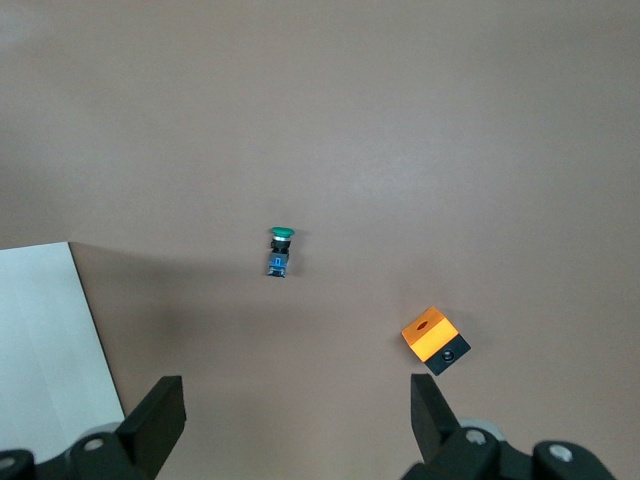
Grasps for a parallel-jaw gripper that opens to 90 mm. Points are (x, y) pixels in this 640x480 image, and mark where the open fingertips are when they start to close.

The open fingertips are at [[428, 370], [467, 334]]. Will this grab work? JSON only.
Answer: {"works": true}

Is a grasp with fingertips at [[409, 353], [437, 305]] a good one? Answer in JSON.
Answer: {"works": true}

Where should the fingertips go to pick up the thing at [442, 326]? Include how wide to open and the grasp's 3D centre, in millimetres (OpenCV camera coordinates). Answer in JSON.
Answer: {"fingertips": [[414, 358], [457, 323]], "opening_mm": 90, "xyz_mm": [183, 160, 622]}

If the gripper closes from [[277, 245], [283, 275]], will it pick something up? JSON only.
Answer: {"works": false, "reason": "finger_hits_object"}

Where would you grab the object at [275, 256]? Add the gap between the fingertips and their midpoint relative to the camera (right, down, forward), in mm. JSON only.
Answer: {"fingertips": [[266, 248], [296, 253]], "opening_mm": 50, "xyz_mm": [-69, 16, 651]}

